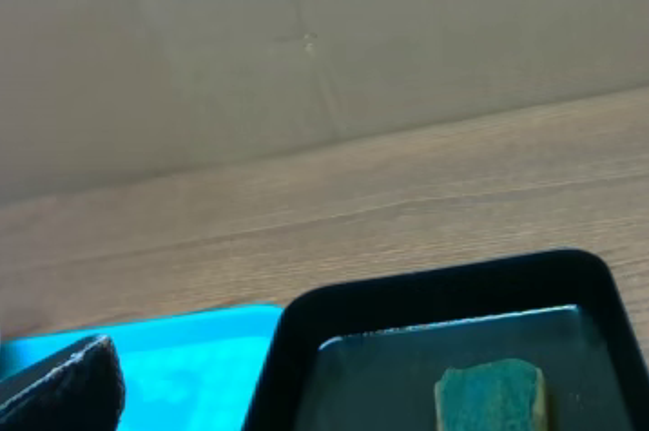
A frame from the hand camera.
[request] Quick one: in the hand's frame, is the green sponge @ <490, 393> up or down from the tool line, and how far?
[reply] 148 mm down
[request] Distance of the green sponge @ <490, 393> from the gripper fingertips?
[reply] Approximately 205 mm
